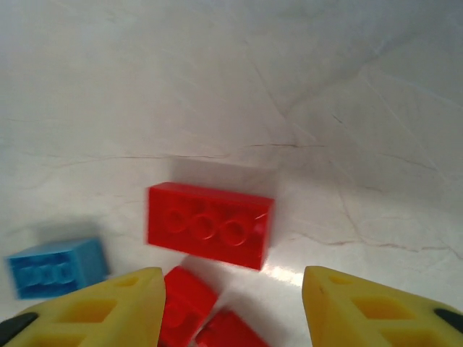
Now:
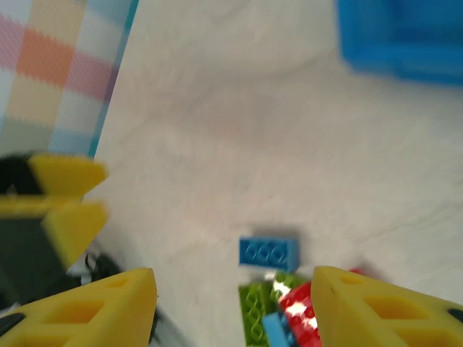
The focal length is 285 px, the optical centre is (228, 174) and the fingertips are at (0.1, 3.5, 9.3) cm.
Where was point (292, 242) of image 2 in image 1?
[86, 246]
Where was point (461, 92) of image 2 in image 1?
out of view
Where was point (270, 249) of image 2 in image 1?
[56, 265]
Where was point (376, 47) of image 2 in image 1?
out of view
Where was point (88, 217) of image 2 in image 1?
out of view
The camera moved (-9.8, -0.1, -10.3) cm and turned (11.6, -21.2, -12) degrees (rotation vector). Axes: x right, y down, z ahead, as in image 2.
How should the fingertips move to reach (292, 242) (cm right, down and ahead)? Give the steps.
In image 1: (86, 246)
Lens distortion: small
Corrected for the turn = (86, 246) rotated by (-11.6, 21.2, 12) degrees = (180, 280)
Shift in x = 180 − 292 = -112 px
Pixels from centre = 180 − 228 = -48 px
Depth = (focal length × move right − pixels from centre × move ahead) / shift = (285 × (-9.8) − (-48) × (-10.3)) / (-112) = (-2793 − 494.4) / (-112) = -3287.4 / (-112) = 29.4 cm
Right of the camera = (x − centre x) × depth / focal length = (292 − 228) × 29.4 / 285 = 6.6 cm
Down from the camera = (y − centre y) × depth / focal length = (242 − 174) × 29.4 / 285 = 7.0 cm
From the fingertips = (right, down, depth) − fingertips = (6.6, 7.0, 29.4) − (0.1, 3.5, 9.3) = (6.5, 3.5, 20.1) cm
Is that point where the fingertips would close? no
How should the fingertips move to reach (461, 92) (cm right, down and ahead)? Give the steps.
In image 1: out of view, so can't triangulate
Depth ≈ 22.8 cm
Right of the camera ≈ 18.9 cm
Down from the camera ≈ -6.6 cm
From the fingertips = (right, down, depth) − fingertips = (18.9, -6.6, 22.8) − (0.1, 3.5, 9.3) = (18.8, -10.1, 13.5) cm
Is that point where the fingertips would close? no
